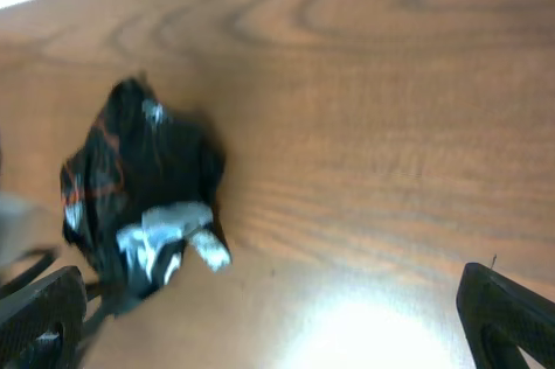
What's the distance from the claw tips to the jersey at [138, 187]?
approx. 35.9 cm
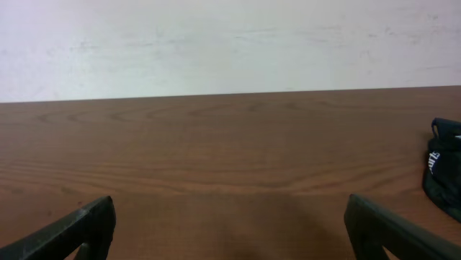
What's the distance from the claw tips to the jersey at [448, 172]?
approx. 33.6 cm
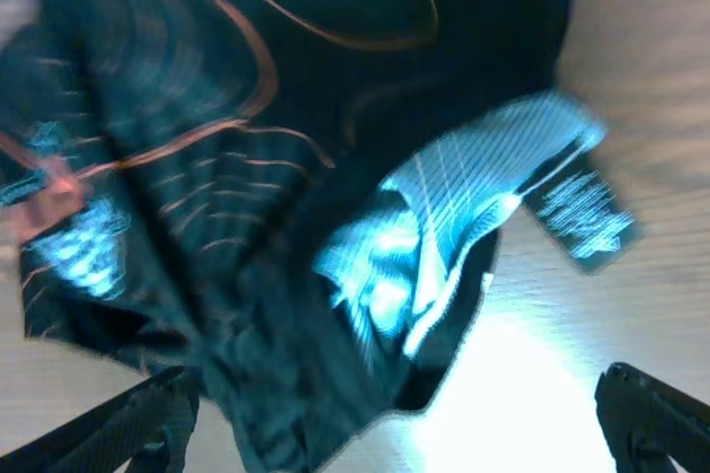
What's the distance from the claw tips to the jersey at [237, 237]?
approx. 9.4 cm
